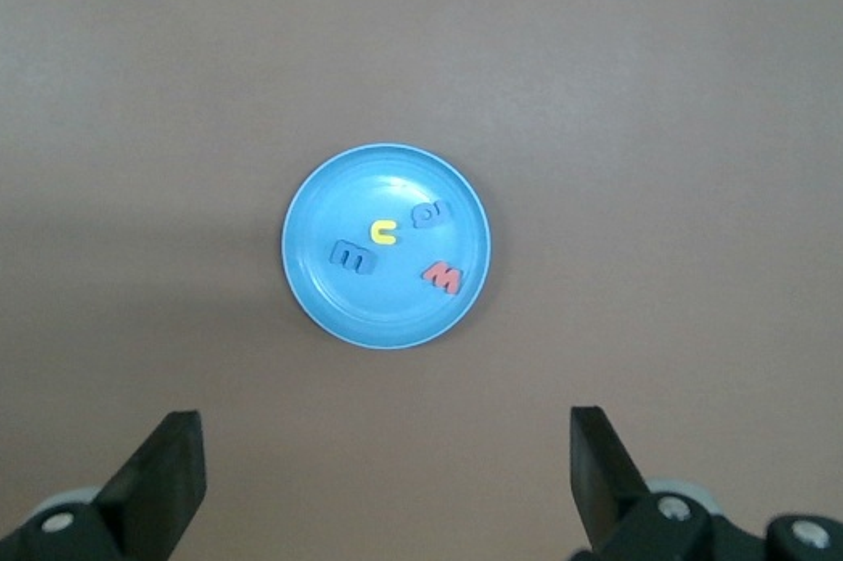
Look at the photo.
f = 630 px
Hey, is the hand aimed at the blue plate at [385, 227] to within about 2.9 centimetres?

no

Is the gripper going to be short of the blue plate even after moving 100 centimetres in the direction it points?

no

